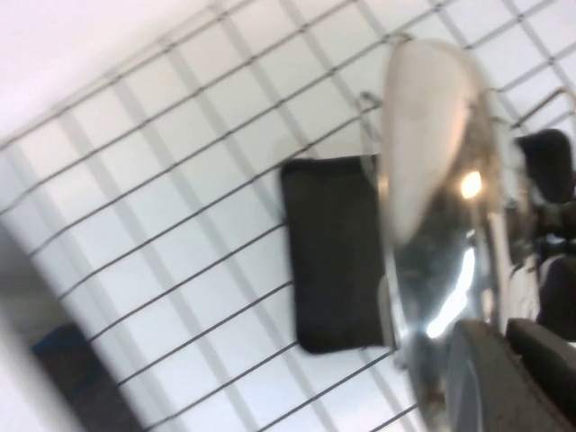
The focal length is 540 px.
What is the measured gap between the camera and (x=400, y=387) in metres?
0.43

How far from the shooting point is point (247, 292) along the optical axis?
0.44m

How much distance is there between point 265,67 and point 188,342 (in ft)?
0.79

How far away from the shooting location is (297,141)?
0.46 meters

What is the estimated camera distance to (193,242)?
0.45 m

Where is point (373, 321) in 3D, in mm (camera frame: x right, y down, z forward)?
(72, 79, 435)

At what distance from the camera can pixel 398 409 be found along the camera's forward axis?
0.42m

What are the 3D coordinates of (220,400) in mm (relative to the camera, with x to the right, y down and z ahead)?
(-51, 142, 434)

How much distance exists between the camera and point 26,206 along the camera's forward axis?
475 millimetres

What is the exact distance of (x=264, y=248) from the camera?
448 millimetres

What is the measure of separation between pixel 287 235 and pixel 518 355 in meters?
0.35

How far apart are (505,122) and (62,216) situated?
377 mm

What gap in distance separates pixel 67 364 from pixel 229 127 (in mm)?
241

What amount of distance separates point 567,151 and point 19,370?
1.547 feet

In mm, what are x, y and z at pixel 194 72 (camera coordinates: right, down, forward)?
(-78, -131, 475)

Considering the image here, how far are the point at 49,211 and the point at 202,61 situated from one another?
0.18 m

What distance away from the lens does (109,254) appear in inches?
18.05

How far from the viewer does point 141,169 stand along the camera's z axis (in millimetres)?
467
